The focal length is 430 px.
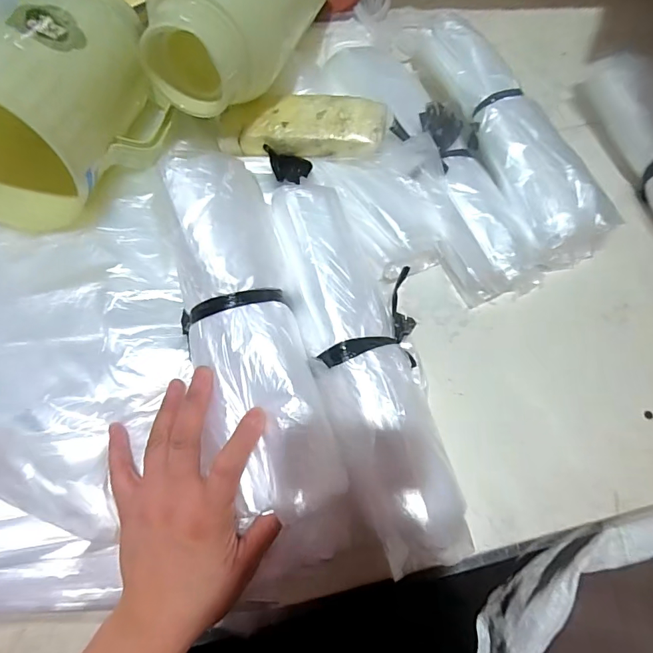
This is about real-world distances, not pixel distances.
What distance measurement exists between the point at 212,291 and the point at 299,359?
8.6 centimetres

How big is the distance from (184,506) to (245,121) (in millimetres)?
369

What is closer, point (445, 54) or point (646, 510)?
point (646, 510)

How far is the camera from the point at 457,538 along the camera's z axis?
30.9 centimetres

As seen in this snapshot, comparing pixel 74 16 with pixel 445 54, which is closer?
pixel 74 16

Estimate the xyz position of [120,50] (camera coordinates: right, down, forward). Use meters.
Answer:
(-0.192, -0.257, 0.399)

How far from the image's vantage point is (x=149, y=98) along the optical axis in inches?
18.00

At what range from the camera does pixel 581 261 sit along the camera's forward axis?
0.439 metres

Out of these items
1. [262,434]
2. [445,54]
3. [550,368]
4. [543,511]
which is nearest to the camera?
[262,434]

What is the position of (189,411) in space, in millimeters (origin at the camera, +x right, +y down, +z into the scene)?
(-99, 61, 312)

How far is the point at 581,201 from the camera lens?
1.307 feet

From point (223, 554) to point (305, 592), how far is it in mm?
83

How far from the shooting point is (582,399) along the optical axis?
39.8 centimetres

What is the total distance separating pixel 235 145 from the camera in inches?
17.70

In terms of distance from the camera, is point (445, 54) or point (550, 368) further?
point (445, 54)

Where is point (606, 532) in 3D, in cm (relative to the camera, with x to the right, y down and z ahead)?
(23.4, 17.2, 35.9)

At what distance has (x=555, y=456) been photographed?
378mm

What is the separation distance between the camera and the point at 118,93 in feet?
1.335

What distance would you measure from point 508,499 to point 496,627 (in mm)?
113

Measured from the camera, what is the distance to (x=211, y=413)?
1.031ft

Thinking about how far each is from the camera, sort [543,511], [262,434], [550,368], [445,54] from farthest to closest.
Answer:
[445,54], [550,368], [543,511], [262,434]

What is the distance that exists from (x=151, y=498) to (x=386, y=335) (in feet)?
0.708

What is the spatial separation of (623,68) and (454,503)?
0.518 m
